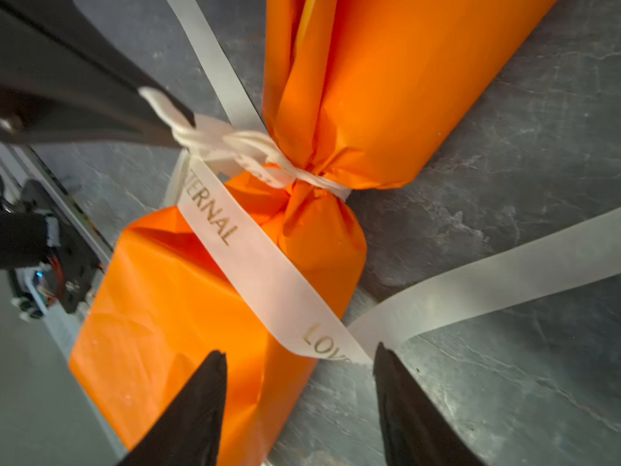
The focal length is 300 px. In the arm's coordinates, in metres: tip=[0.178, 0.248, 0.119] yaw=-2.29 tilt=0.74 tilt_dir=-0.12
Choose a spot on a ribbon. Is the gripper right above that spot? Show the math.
Ribbon: pixel (261, 273)
Spot straight below the gripper: (342, 329)
Error right in the picture ≈ -0.031 m
Error up in the picture ≈ 0.025 m
Picture right, in the arm's axes = (cos(yaw), sin(yaw)) = (cos(-2.29), sin(-2.29)) = (-0.659, -0.752)
Picture up, in the arm's axes = (-sin(yaw), cos(yaw)) = (0.752, -0.659)
Move = error right × picture right + error up × picture up = -0.031 × (-0.659, -0.752) + 0.025 × (0.752, -0.659) = (0.039, 0.007) m
New position = tip + move = (0.178, 0.248) + (0.039, 0.007) = (0.217, 0.255) m
Distance to move = √(0.039² + 0.007²) = 0.040 m
Lined up (within 0.02 m)? 0.040 ≥ 0.02, so no
